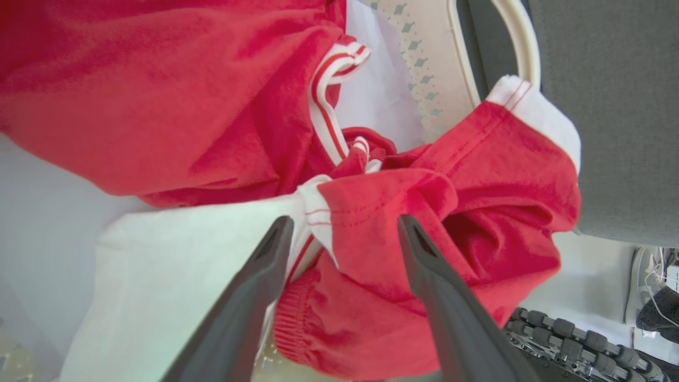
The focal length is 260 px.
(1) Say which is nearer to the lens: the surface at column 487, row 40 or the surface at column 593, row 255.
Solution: Between the surface at column 487, row 40 and the surface at column 593, row 255, the one closer to the camera is the surface at column 487, row 40.
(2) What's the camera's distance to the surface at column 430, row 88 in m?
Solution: The distance between the lens and the surface at column 430, row 88 is 0.18 metres.
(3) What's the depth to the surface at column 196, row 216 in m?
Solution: The distance from the camera to the surface at column 196, row 216 is 0.13 metres.
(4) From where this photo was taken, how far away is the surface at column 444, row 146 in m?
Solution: From the lens, the surface at column 444, row 146 is about 0.14 metres away.
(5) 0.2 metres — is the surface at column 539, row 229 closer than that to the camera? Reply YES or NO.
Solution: YES
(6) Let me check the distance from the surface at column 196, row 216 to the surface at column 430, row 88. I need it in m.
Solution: As the crow flies, the surface at column 196, row 216 to the surface at column 430, row 88 is 0.17 metres.
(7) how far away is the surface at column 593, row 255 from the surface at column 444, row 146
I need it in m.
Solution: Measured point to point, the surface at column 444, row 146 and the surface at column 593, row 255 are 0.70 metres apart.
